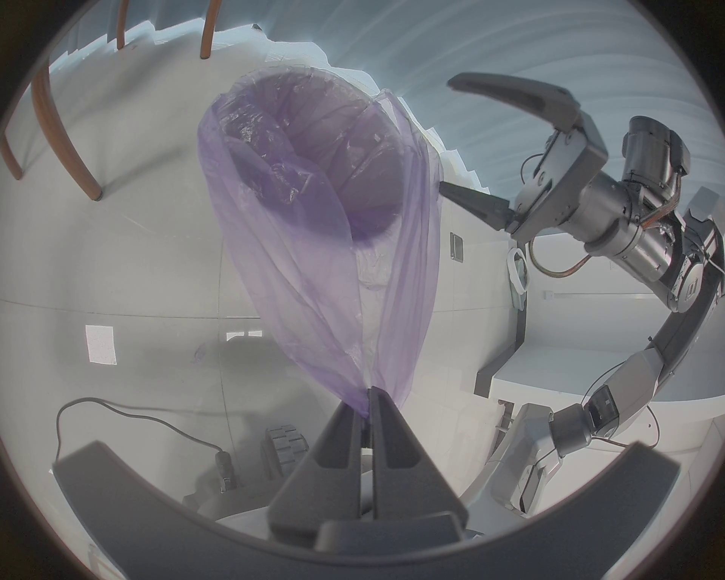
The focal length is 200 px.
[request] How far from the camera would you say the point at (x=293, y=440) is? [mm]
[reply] 292 millimeters
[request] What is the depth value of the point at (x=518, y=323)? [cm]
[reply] 159.5 centimeters
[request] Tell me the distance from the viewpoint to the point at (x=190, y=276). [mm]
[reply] 267 millimeters
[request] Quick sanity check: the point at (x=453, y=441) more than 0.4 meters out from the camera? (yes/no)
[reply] yes
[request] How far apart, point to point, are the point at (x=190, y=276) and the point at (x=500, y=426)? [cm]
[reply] 256.3 centimeters
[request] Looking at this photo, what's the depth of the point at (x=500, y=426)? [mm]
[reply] 1508 millimeters
